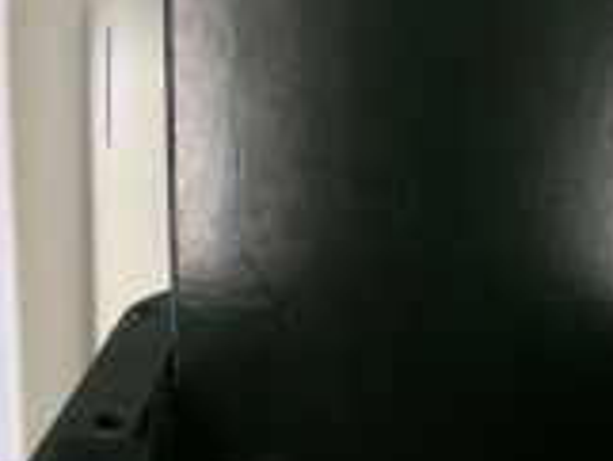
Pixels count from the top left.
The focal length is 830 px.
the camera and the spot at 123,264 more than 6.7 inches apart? yes
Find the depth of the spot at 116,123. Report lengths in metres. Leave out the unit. 0.257
